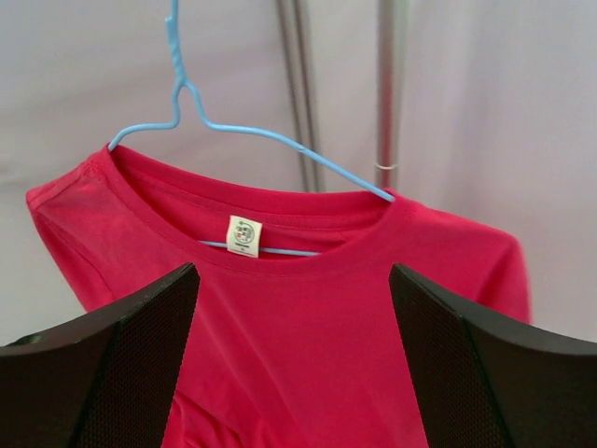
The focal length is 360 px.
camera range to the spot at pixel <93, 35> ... 14.6 inches
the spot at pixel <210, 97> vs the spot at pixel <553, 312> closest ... the spot at pixel <553, 312>
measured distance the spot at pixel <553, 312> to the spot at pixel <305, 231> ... 12.1 inches
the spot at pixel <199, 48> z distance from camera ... 17.2 inches
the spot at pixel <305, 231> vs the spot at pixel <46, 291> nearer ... the spot at pixel <305, 231>
